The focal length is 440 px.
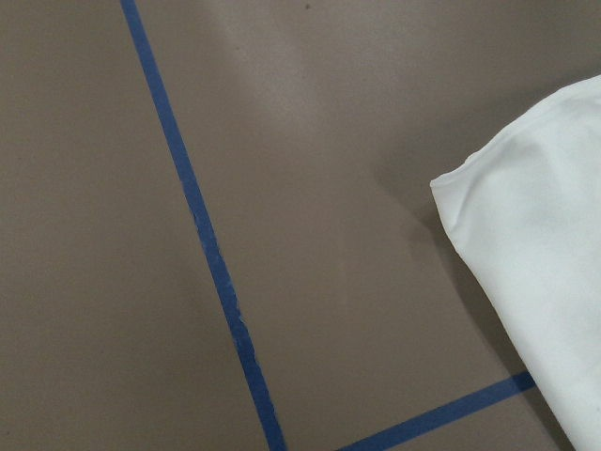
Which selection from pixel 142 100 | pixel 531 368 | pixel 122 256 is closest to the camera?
pixel 531 368

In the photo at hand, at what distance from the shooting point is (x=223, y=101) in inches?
11.88

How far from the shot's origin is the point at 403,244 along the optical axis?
0.278m

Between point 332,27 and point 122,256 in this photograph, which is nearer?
point 122,256

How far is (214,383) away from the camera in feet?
0.847

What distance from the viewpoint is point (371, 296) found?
0.886 ft

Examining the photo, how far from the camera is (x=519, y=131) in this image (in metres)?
0.280

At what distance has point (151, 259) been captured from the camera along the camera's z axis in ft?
0.905

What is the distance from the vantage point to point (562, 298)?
26.0 cm

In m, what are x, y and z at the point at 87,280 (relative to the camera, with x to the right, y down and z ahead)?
(-0.133, 0.033, 0.273)

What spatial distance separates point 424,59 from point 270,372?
9.29 inches

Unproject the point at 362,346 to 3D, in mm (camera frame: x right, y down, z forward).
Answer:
(37, 71, 263)

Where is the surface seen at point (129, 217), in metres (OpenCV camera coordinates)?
(-0.111, -0.007, 0.282)

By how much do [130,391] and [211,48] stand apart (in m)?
0.234

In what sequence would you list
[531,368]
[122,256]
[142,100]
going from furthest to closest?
[142,100] → [122,256] → [531,368]

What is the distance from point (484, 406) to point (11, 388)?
27.9cm

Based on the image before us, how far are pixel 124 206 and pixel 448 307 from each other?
0.708 feet

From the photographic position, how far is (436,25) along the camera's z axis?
316 millimetres

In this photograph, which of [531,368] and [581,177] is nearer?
[531,368]

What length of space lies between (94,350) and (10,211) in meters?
0.109

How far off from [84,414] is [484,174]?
0.922ft

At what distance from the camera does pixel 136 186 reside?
0.287 metres

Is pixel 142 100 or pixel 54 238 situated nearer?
pixel 54 238
